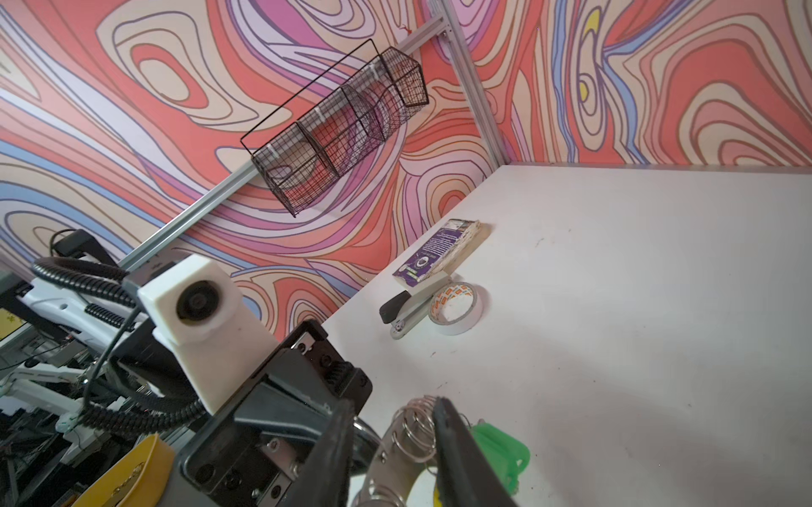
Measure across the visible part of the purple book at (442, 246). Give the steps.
Actual span ≈ 19.3 cm
Edge pixels: (405, 283), (469, 220)
Span in the image = √((469 − 405)² + (283 − 220)²) = 90 px
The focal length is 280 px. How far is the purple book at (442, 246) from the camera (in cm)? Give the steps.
Depth = focal length × actual span / span in the image = 280 × 19.3 / 90 = 60.0 cm
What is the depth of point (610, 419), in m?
0.277
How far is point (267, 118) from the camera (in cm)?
61.8
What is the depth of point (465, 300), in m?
0.488
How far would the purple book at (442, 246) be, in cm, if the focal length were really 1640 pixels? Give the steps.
Depth = focal length × actual span / span in the image = 1640 × 19.3 / 90 = 351.7 cm
